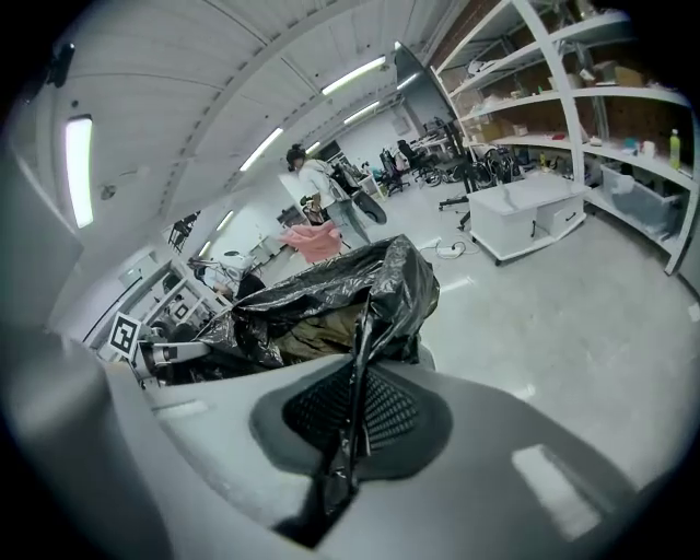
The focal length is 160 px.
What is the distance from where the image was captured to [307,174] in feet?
5.036

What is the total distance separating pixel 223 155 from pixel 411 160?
443.2 centimetres

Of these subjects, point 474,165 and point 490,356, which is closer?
point 490,356

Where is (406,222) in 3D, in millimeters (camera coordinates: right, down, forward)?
(821, -828, 2445)

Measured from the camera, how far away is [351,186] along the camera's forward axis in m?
1.689

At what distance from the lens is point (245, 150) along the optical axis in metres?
2.824

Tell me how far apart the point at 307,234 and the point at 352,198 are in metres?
1.146

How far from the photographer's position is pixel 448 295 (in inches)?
43.64

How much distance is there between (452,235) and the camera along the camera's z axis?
62.16 inches

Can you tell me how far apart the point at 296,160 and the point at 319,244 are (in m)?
1.085

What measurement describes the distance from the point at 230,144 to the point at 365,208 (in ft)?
10.229

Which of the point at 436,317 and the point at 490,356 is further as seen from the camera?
the point at 436,317

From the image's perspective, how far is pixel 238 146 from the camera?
2.498 meters

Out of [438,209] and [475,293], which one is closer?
[475,293]

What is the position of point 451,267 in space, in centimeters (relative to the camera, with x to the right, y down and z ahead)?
(82.7, -7.1, 128.5)

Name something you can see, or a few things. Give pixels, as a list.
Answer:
- bag (318, 301)

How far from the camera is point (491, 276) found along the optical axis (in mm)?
994

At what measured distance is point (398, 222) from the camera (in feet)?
8.537
